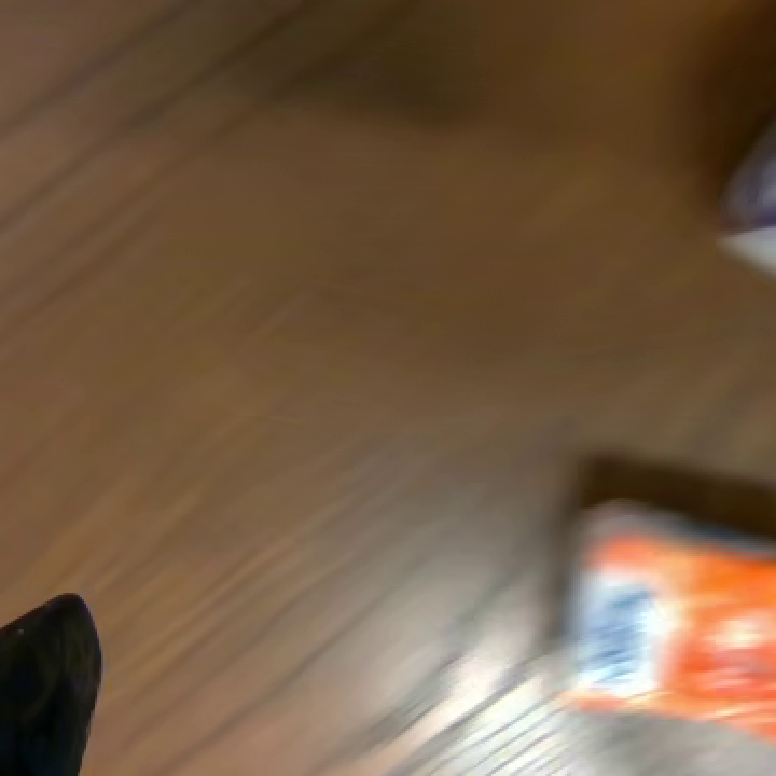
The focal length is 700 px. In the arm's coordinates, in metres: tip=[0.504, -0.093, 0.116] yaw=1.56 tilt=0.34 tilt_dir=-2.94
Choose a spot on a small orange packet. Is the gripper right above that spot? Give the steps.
Small orange packet: pixel (690, 593)
Where the gripper would land: (465, 460)
Offset right in the picture ≈ 0.061 m
Offset up in the picture ≈ -0.030 m
Picture right, in the arm's axes = (cos(yaw), sin(yaw)) = (cos(1.56), sin(1.56)) = (0.011, 1.000)
Picture up, in the arm's axes = (-sin(yaw), cos(yaw)) = (-1.000, 0.011)
Move = offset right × picture right + offset up × picture up = 0.061 × (0.011, 1.000) + (-0.030) × (-1.000, 0.011) = (0.031, 0.061) m
New position = tip + move = (0.504, -0.093) + (0.031, 0.061) = (0.535, -0.032) m
Length of the move = √(0.031² + 0.061²) = 0.068 m
Lined up (within 0.02 m)? 0.068 ≥ 0.02, so no
